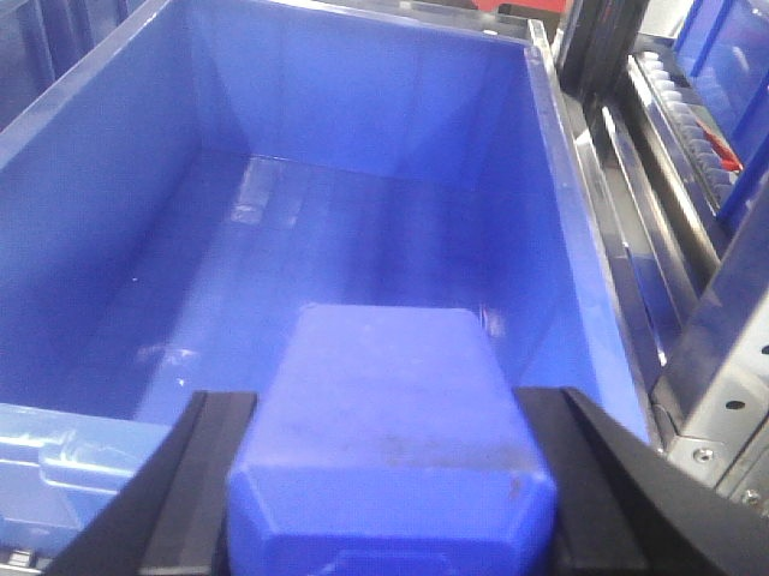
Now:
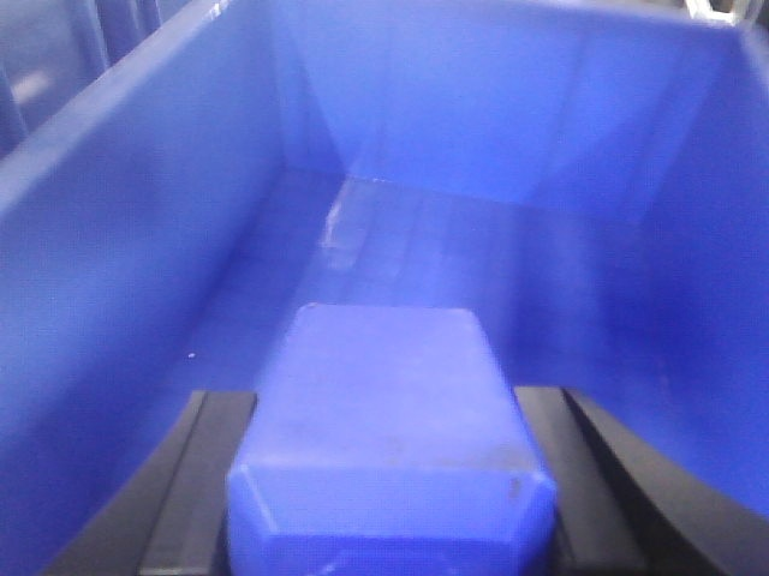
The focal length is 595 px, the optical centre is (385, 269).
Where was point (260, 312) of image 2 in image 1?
[186, 251]
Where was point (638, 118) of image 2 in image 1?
[465, 109]
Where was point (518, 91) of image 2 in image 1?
[379, 89]
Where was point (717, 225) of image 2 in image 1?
[506, 178]
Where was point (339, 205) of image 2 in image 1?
[247, 176]
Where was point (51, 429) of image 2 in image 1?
[45, 305]
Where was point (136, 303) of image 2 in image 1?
[96, 231]
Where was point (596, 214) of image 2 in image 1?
[443, 182]
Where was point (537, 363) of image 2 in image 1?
[393, 280]
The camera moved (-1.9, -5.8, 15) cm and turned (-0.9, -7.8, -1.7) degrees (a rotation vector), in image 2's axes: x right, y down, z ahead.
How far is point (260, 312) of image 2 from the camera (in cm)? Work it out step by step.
Match in image 1: (186, 251)
Lens distortion: small
With the camera's turn undone = (186, 251) rotated by (0.9, 7.8, 1.7) degrees = (273, 238)
Shift in y = 238 - 312 = -74 px
Pixels from centre = 238 - 269 = -31 px
Depth = (focal length · move down - pixels from centre · move ahead) / shift = (595 · (-5.8) - (-31) · 15) / (-74) = (-3451 - (-465)) / (-74) = -2986 / (-74) = 40.4 cm
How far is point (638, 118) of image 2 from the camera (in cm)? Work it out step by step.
Match in image 1: (465, 109)
Lens distortion: small
With the camera's turn undone = (465, 109) rotated by (0.9, 7.8, 1.7) degrees = (555, 98)
Shift in x = 555 - 638 = -83 px
Pixels from centre = 555 - 385 = 170 px
Depth = (focal length · move right - pixels from centre · move ahead) / shift = (595 · (-1.9) - 170 · 15) / (-83) = (-1130.5 - 2550) / (-83) = -3680.5 / (-83) = 44.3 cm
